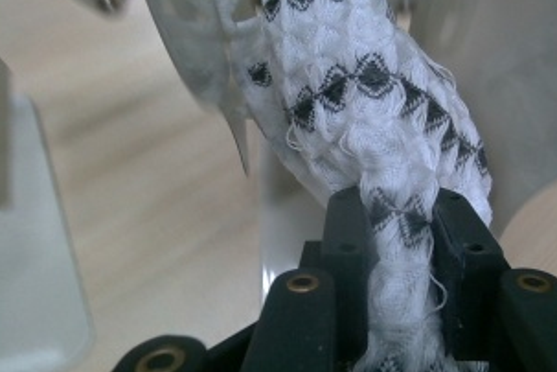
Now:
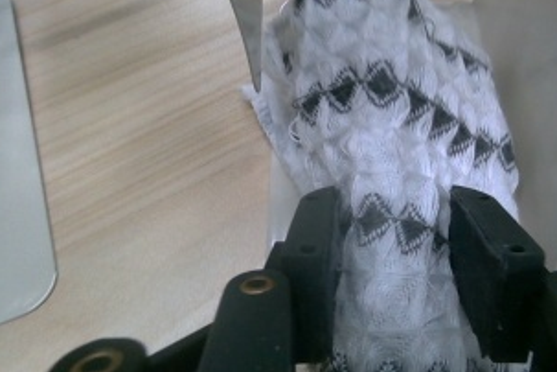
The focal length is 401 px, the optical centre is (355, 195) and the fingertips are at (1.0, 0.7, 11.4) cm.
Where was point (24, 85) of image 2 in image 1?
[51, 175]
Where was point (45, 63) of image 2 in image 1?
[66, 156]
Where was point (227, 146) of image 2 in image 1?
[221, 214]
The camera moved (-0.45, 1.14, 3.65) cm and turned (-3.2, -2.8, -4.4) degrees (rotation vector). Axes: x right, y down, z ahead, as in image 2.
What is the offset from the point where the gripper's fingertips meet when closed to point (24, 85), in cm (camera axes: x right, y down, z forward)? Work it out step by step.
Match in image 1: (51, 175)
Lens distortion: small
Corrected for the turn = (51, 175) rotated by (3.2, 2.8, 4.4) degrees = (82, 132)
Shift in x = 82 − 24 = 58 px
Pixels from centre = 82 − 355 = -273 px
Depth = (focal length × move right − pixels from centre × move ahead) / shift = (401 × (-0.45) − (-273) × 3.65) / 58 = (-180.45 − (-996.45)) / 58 = 816 / 58 = 14.1 cm
Right of the camera ≈ -11.8 cm
Down from the camera ≈ -3.9 cm
From the fingertips = (right, down, depth) − fingertips = (-11.8, -3.9, 14.1) − (1.0, 0.7, 11.4) = (-12.8, -4.6, 2.7) cm
Would closing now pinch that exact spot? no
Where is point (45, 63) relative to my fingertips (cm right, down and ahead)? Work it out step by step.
Match in image 1: (66, 156)
Lens distortion: small
Corrected for the turn = (66, 156) rotated by (3.2, 2.8, 4.4) degrees = (97, 114)
Shift in x = 97 − 45 = 52 px
Pixels from centre = 97 − 355 = -258 px
Depth = (focal length × move right − pixels from centre × move ahead) / shift = (401 × (-0.45) − (-258) × 3.65) / 52 = (-180.45 − (-941.7)) / 52 = 761.25 / 52 = 14.6 cm
Right of the camera = (x − centre x) × depth / focal length = (45 − 355) × 14.6 / 401 = -11.3 cm
Down from the camera = (y − centre y) × depth / focal length = (63 − 195) × 14.6 / 401 = -4.8 cm
From the fingertips = (right, down, depth) − fingertips = (-11.3, -4.8, 14.6) − (1.0, 0.7, 11.4) = (-12.3, -5.5, 3.2) cm
Would closing now pinch that exact spot? no
